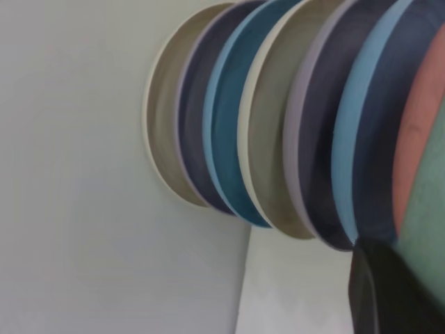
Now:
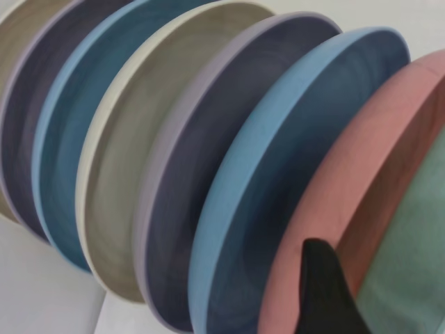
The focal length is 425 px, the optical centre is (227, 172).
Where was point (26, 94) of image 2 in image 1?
[192, 85]
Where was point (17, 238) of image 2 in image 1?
[182, 204]
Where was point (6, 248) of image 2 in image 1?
[176, 211]
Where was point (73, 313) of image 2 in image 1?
[224, 270]
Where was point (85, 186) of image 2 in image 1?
[246, 136]
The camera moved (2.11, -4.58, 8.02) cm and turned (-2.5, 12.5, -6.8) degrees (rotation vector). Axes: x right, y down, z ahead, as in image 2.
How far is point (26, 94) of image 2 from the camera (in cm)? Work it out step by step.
Match in image 1: (192, 85)
Lens distortion: small
With the camera's turn undone = (192, 85) rotated by (2.5, -12.5, 6.8) degrees = (107, 52)
Shift in x = 107 - 26 = 81 px
Pixels from centre = 107 - 227 = -120 px
Depth = (focal length * move right - pixels from centre * move ahead) / shift = (425 * 2.11 - (-120) * 8.02) / 81 = (896.75 - (-962.4)) / 81 = 1859.15 / 81 = 23.0 cm
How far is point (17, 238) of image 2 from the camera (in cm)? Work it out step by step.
Match in image 1: (182, 204)
Lens distortion: small
With the camera's turn undone = (182, 204) rotated by (2.5, -12.5, 6.8) degrees = (82, 175)
Shift in x = 82 - 17 = 65 px
Pixels from centre = 82 - 227 = -145 px
Depth = (focal length * move right - pixels from centre * move ahead) / shift = (425 * 2.11 - (-145) * 8.02) / 65 = (896.75 - (-1162.9)) / 65 = 2059.65 / 65 = 31.7 cm
